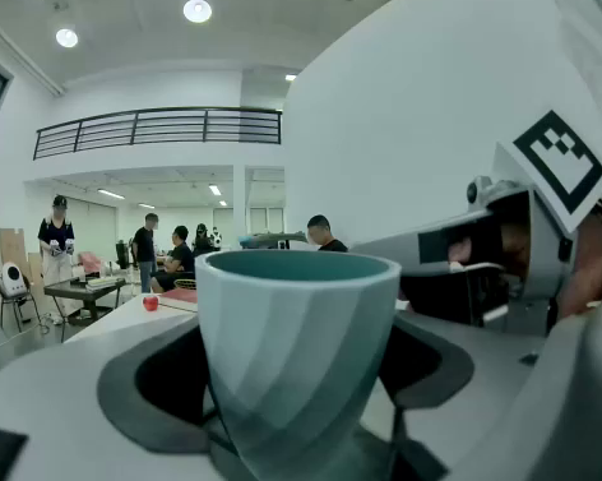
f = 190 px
From this vantage point, how far off is the surface at <126, 222>?
(1) 10.77 meters
(2) 5.60 meters
(2) 5.60 meters
What is the direct line distance between the surface at <189, 162> and the surface at <126, 222>?
(1) 5.19 meters
(2) 1.25 meters
(3) 10.56 meters
(4) 2.55 meters
(1) 5.19 meters
Check whether the surface at <276, 209> lies at a greater depth than the surface at <189, 162>.
(1) Yes
(2) No
(1) Yes
Give the 3D distance separating the surface at <207, 54> and the surface at <276, 209>.
(1) 8.42 meters
(2) 5.10 meters
(2) 5.10 meters
What's the distance from my viewpoint to the surface at <197, 109>?
(1) 1.57 meters
(2) 3.06 meters
(3) 5.94 meters
(4) 0.81 meters
(2) 3.06 meters
